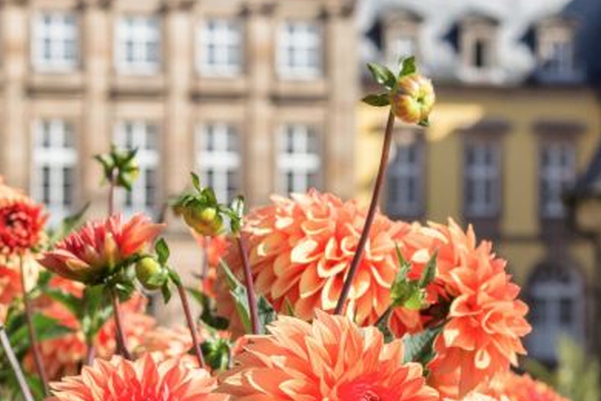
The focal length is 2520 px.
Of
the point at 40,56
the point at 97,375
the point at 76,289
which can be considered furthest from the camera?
the point at 40,56

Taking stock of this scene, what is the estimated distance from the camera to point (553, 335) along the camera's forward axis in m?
45.8

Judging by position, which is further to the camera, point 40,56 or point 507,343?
point 40,56

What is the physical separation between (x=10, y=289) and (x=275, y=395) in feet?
5.26

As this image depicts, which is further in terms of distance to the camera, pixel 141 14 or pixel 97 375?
pixel 141 14

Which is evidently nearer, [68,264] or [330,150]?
[68,264]

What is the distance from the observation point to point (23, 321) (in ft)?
12.8

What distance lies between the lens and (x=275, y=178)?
43.6 meters

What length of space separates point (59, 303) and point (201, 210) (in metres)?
1.37

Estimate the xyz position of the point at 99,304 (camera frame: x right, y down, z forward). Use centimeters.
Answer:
(-27, 14, 345)

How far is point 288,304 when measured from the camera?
2.86m

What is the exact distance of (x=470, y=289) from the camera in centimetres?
288

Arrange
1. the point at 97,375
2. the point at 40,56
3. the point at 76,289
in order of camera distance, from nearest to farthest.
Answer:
the point at 97,375, the point at 76,289, the point at 40,56

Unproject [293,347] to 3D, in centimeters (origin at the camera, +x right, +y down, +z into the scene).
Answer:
(-1, 14, 237)

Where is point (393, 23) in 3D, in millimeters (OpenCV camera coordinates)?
(1670, -3160, 45256)

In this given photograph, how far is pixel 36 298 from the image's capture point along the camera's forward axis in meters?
4.00

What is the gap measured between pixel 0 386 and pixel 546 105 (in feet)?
141

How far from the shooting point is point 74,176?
1685 inches

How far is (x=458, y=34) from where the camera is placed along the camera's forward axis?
1812 inches

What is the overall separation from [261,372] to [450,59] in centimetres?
4383

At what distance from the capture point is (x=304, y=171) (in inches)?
1731

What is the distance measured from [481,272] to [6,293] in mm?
1205

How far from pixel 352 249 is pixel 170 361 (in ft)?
1.08
